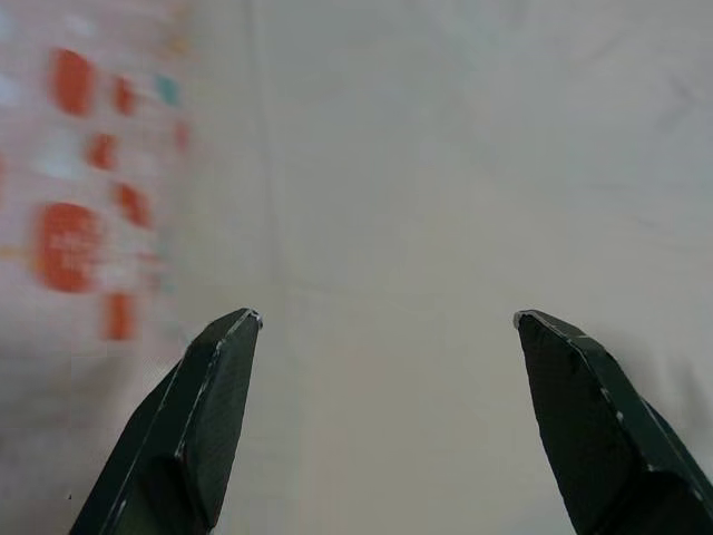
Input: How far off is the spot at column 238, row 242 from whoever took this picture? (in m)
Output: Approximately 0.337 m.
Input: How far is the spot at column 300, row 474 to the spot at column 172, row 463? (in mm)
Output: Around 224 mm.
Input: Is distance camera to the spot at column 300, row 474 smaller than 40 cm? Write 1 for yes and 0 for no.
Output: 1
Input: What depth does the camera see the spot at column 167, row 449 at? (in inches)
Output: It's about 2.6 in away.
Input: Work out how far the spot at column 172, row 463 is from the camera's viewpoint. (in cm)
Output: Roughly 6.6 cm.
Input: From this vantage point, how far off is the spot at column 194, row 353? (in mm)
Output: 82 mm.
